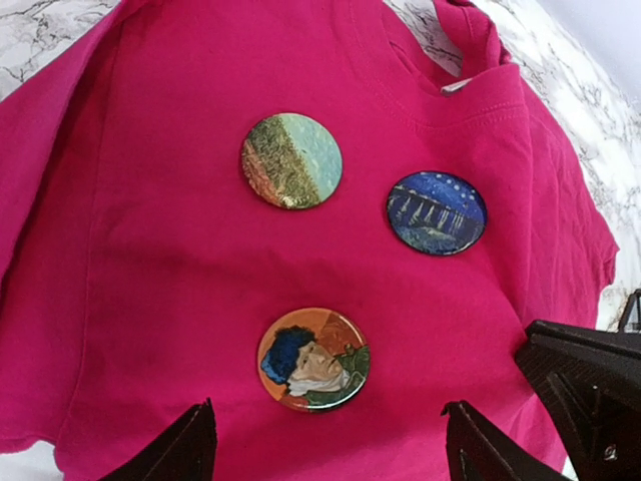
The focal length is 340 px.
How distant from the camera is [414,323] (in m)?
0.124

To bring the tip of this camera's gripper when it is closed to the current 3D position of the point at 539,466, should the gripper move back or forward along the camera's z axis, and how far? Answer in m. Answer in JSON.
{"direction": "back", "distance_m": 0.040}

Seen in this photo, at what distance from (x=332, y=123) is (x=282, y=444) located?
0.458 feet

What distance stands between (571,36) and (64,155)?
53.4 cm

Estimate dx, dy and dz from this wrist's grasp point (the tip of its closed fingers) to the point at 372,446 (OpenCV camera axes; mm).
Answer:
(16, 23, 21)

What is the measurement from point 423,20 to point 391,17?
35mm

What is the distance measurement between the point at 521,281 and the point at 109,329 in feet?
0.534

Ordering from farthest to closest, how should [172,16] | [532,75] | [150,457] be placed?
[532,75] > [172,16] > [150,457]

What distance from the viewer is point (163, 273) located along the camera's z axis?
0.387 ft

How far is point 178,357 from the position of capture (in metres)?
0.117

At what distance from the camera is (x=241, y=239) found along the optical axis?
130 millimetres

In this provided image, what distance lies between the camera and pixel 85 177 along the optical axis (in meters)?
0.107

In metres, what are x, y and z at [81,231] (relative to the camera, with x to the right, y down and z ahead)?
(-0.094, -0.006, 0.106)

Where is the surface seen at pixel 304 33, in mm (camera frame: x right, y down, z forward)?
(-11, -108, 148)

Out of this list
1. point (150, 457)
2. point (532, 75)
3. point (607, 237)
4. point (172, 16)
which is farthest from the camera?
point (607, 237)

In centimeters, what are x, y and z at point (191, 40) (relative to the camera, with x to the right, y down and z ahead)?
(-6.1, -9.3, 12.5)

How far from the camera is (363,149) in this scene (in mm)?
153

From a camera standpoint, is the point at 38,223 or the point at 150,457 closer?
the point at 150,457

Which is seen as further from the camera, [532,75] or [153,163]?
[532,75]

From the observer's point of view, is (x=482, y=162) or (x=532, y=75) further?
(x=532, y=75)

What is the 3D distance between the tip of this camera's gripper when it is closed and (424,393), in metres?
0.043

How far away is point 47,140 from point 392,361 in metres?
0.161

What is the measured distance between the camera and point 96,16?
110mm

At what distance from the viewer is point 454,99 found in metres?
0.156

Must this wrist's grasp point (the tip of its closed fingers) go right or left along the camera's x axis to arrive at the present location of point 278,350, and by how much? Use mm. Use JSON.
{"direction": "left", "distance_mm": 19}

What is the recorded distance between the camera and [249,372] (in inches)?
4.90

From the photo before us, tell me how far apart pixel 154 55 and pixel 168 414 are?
5.92 inches
